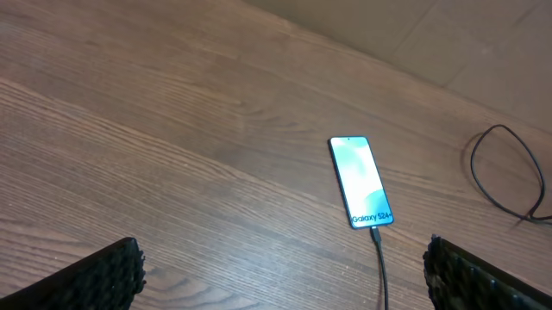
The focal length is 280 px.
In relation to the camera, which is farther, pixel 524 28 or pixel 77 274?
pixel 524 28

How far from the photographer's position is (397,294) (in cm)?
39.8

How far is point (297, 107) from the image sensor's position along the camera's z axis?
1.661 feet

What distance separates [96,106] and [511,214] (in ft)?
2.411

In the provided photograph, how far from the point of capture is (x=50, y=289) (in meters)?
0.059

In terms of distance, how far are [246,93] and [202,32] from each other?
0.159 m

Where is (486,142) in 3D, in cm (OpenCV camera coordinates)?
(44.7, -2.8, 59.1)

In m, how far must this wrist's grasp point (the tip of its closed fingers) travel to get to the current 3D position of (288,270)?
0.306

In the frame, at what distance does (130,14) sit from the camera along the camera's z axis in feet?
1.667

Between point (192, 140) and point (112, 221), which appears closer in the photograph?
point (112, 221)

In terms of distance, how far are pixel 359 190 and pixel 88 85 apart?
0.452 meters

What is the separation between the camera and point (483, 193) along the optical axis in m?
0.524

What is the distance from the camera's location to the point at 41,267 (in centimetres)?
31.3

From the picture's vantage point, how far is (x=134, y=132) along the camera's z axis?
0.409 m

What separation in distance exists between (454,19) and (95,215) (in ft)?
2.197

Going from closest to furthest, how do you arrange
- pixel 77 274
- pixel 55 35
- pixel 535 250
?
1. pixel 77 274
2. pixel 55 35
3. pixel 535 250

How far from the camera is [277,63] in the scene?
542 mm

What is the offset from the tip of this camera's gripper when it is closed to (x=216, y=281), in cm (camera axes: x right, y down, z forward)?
(-7.5, 12.4, 25.4)

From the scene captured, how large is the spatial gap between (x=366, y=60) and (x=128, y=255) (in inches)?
24.63

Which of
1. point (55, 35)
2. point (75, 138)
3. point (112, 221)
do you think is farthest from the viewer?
point (55, 35)

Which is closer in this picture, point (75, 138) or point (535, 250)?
point (75, 138)

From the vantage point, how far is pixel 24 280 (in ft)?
0.999

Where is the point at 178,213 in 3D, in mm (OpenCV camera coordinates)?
(-132, 78, 374)

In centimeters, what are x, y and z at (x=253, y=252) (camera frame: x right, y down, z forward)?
(-3.2, 13.0, 37.5)

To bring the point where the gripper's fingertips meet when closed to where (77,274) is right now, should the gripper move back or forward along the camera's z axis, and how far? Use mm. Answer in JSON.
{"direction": "back", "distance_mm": 30}

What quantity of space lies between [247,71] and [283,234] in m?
0.299

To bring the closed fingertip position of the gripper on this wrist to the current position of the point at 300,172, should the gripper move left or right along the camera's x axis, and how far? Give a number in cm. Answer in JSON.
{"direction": "right", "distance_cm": 3.9}
